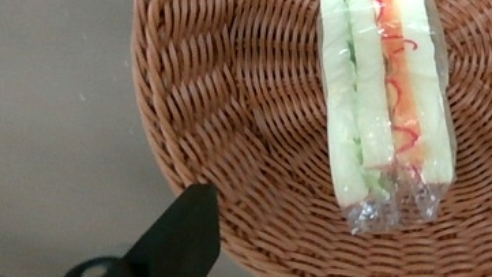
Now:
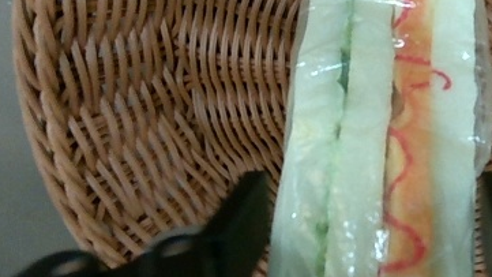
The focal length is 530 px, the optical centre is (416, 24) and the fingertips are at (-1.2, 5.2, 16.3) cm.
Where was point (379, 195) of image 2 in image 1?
[386, 114]
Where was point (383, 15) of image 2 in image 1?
[369, 15]
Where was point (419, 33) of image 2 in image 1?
[392, 21]
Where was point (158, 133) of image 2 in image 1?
[236, 144]
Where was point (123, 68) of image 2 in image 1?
[206, 101]
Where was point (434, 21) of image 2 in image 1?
[400, 12]
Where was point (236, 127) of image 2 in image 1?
[289, 129]
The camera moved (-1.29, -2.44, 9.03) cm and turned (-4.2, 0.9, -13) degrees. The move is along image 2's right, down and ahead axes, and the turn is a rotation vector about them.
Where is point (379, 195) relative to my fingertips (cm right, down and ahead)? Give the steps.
Match in image 1: (386, 114)
Lens distortion: small
Corrected for the turn = (386, 114) rotated by (4.2, -0.9, 13) degrees = (363, 65)
Parallax in y = 65 - 195 = -130 px
Pixels from centre = 65 - 24 = 41 px
Depth = (focal length * move down - pixels from centre * move ahead) / parallax = (530 * (-2.44) - 41 * 9.03) / (-130) = (-1293.2 - 370.23) / (-130) = -1663.43 / (-130) = 12.8 cm
Right of the camera = (x - centre x) * depth / focal length = (379 - 416) * 12.8 / 530 = -0.9 cm
Down from the camera = (y - centre y) * depth / focal length = (195 - 24) * 12.8 / 530 = 4.1 cm
Offset = (right, down, depth) - fingertips = (-0.9, 4.1, 12.8) - (-1.2, 5.2, 16.3) = (0.3, -1.1, -3.5) cm
Is that point where the fingertips would close? maybe
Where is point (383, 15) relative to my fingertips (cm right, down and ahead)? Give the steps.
Match in image 1: (369, 15)
Lens distortion: small
Corrected for the turn = (369, 15) rotated by (4.2, -0.9, 13) degrees = (368, -35)
Parallax in y = -35 - 15 = -50 px
Pixels from centre = -35 - 24 = -59 px
Depth = (focal length * move down - pixels from centre * move ahead) / parallax = (530 * (-2.44) - (-59) * 9.03) / (-50) = (-1293.2 - (-532.77)) / (-50) = -760.43 / (-50) = 15.2 cm
Right of the camera = (x - centre x) * depth / focal length = (383 - 416) * 15.2 / 530 = -0.9 cm
Down from the camera = (y - centre y) * depth / focal length = (15 - 24) * 15.2 / 530 = -0.3 cm
Offset = (right, down, depth) - fingertips = (-0.9, -0.3, 15.2) - (-1.2, 5.2, 16.3) = (0.3, -5.5, -1.1) cm
Is that point where the fingertips would close? no
